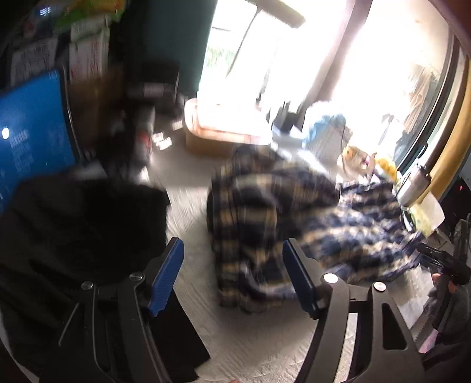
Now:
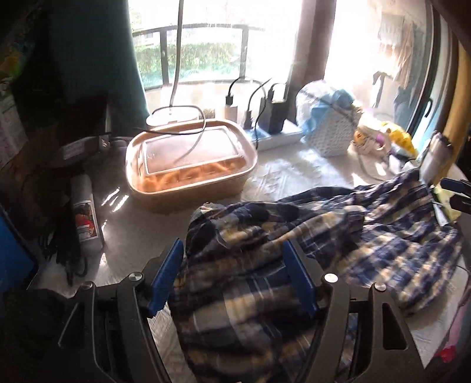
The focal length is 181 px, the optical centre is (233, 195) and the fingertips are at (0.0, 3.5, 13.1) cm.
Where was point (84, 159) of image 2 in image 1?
[157, 98]
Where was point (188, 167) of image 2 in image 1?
[225, 130]
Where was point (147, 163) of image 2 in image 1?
[199, 117]
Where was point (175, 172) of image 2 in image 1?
[216, 129]
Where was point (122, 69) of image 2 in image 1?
[195, 51]
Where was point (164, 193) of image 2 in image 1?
[207, 139]
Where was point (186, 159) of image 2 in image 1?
[225, 124]
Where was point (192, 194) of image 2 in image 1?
[223, 148]
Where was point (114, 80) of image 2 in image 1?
[186, 57]
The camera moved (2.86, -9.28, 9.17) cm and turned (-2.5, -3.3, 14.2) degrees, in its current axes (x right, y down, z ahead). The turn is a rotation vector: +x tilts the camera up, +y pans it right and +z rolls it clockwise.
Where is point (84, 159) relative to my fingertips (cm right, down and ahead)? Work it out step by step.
In image 1: (157, 98)
Lens distortion: too large to triangulate
Estimated depth: about 15.2 cm
Right of the camera: about -17.2 cm
Down from the camera: about -4.1 cm
From the fingertips = (right, down, depth) - fingertips = (-17.2, -4.1, 15.2) - (0.0, 3.5, 13.1) = (-17.2, -7.6, 2.1) cm
Would the fingertips close on that exact spot? no
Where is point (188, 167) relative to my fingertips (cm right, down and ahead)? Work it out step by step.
In image 1: (225, 130)
Lens distortion: too large to triangulate
Estimated depth: about 20.6 cm
Right of the camera: about -5.3 cm
Down from the camera: about -3.3 cm
From the fingertips = (right, down, depth) - fingertips = (-5.3, -3.3, 20.6) - (0.0, 3.5, 13.1) = (-5.3, -6.8, 7.5) cm
Would the fingertips close on that exact spot? no
